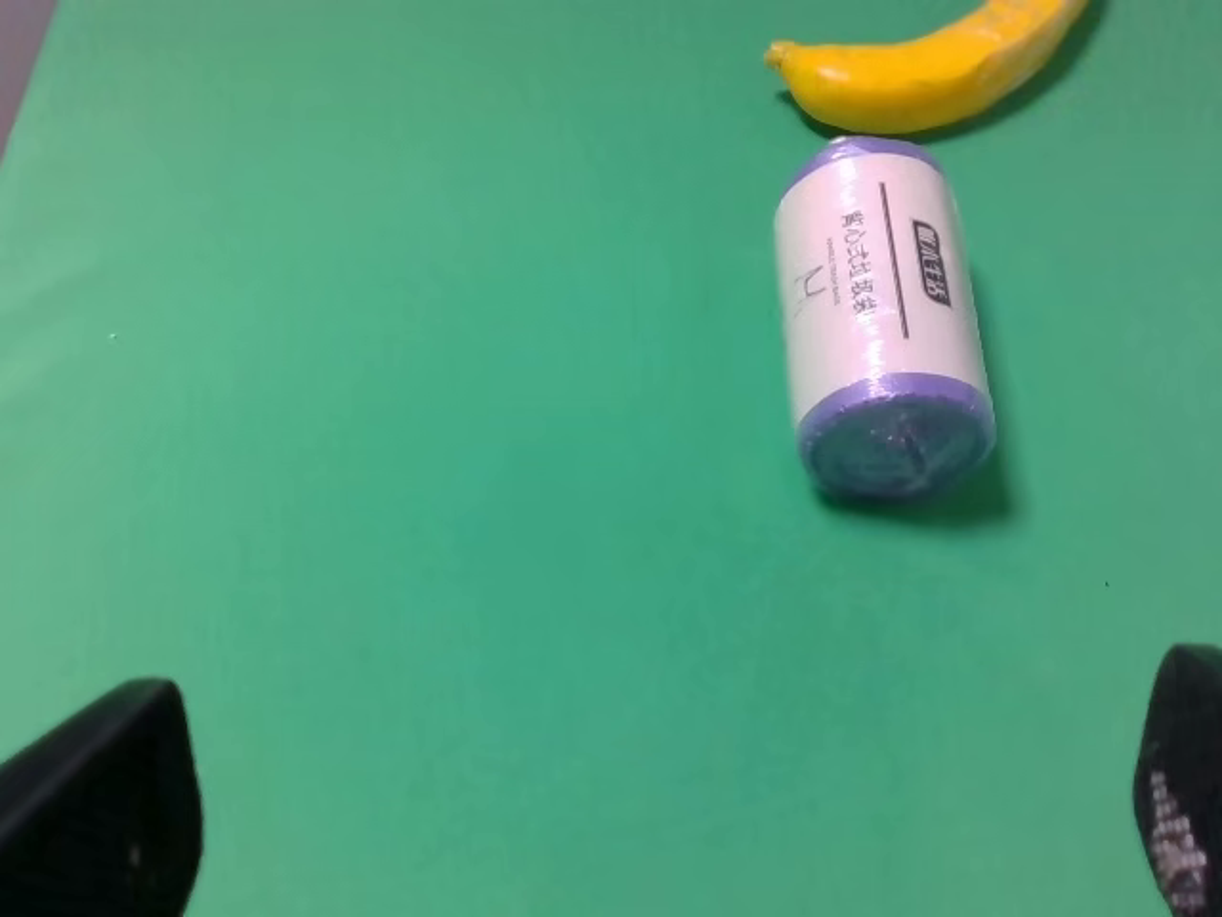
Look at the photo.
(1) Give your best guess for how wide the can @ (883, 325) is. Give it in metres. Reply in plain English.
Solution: Side to side, the width of the can @ (883, 325) is about 0.061 m.
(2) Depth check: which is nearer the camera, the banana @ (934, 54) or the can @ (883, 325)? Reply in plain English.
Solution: Between the can @ (883, 325) and the banana @ (934, 54), the nearer to the camera turns out to be the can.
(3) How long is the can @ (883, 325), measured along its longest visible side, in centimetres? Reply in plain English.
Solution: Taking its longest dimension, the can @ (883, 325) measures about 13.1 cm.
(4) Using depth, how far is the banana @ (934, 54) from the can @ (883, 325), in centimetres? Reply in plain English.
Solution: The 3D distance between the banana @ (934, 54) and the can @ (883, 325) comes to 17.3 cm.
